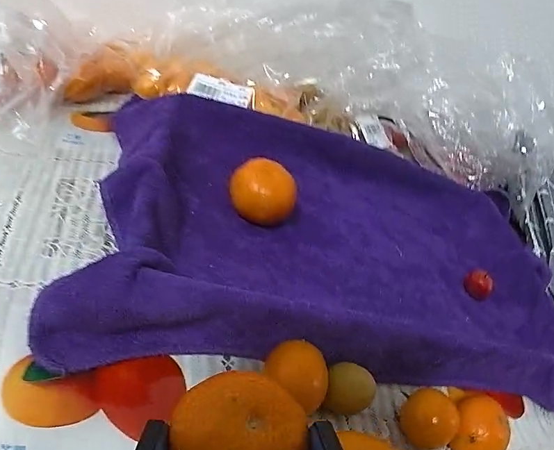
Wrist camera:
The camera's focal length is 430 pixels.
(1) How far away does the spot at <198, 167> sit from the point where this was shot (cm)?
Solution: 30.3 cm
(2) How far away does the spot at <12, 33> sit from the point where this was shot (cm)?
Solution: 26.2 cm
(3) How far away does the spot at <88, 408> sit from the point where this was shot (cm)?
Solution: 15.3 cm
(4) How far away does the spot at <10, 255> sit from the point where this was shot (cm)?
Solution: 19.8 cm
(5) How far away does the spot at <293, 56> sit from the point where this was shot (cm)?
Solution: 42.5 cm
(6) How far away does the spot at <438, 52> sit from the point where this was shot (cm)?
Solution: 42.2 cm
